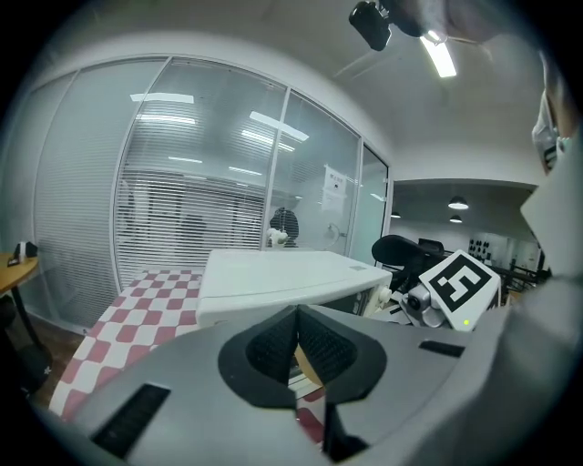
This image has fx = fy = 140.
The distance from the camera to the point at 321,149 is 117 cm.
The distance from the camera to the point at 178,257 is 74 cm.
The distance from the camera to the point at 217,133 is 74 cm.
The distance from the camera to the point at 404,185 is 195 cm.
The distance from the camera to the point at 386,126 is 172 cm.
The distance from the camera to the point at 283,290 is 19 cm.
